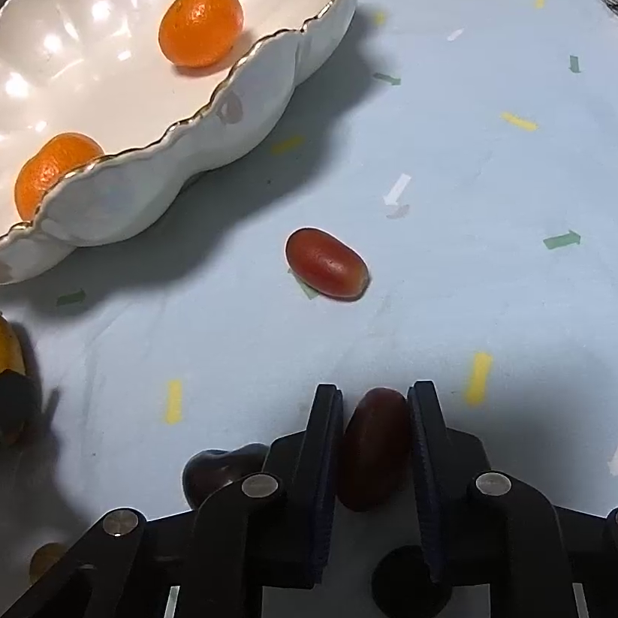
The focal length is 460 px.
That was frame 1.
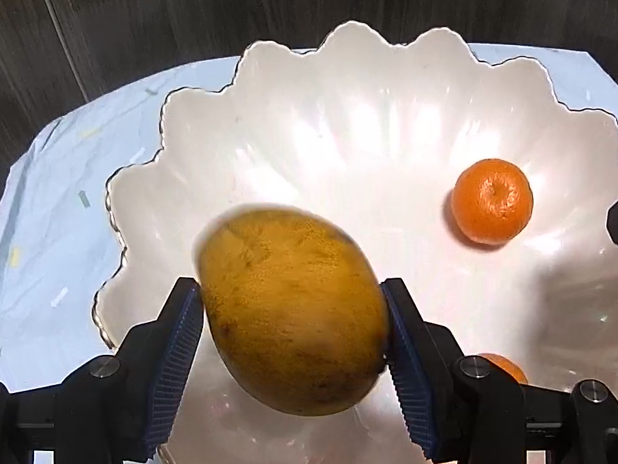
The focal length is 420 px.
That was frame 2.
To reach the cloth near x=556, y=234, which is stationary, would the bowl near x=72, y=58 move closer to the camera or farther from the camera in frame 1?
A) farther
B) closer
B) closer

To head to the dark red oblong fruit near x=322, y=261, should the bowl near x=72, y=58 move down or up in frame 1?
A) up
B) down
B) down

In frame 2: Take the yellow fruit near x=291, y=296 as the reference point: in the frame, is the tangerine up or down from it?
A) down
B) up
B) up

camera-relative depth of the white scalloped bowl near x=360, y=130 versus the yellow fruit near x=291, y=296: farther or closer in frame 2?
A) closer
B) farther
B) farther

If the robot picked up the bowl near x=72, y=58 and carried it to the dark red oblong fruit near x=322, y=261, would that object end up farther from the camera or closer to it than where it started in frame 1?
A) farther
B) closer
B) closer

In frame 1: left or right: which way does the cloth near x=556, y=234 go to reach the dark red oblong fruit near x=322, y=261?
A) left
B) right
A) left

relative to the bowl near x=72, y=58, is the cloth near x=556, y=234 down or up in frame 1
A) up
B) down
B) down

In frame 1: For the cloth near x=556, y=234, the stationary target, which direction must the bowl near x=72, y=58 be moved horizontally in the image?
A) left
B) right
B) right

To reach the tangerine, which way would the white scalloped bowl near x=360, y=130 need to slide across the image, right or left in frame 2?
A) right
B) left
A) right

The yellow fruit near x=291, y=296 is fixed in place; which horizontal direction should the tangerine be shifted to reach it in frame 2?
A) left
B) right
A) left

